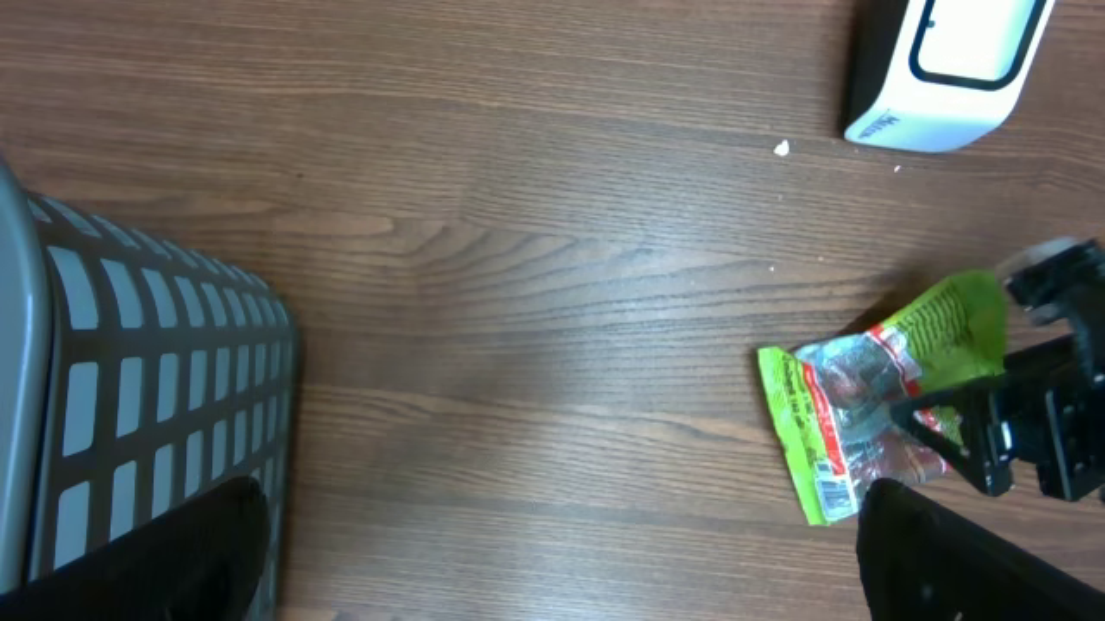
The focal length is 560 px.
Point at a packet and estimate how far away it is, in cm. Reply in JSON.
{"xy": [834, 382], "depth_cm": 40.1}
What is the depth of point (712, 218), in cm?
41.1
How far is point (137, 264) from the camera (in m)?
0.20
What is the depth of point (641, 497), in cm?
41.1
